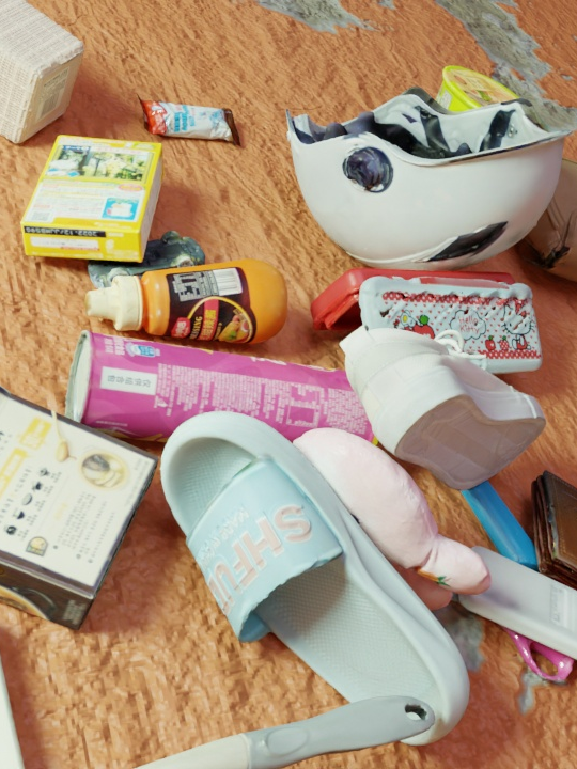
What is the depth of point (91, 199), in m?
0.760
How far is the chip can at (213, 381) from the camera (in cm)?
68.8
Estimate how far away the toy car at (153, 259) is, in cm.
76.9
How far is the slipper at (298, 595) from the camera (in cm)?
58.9
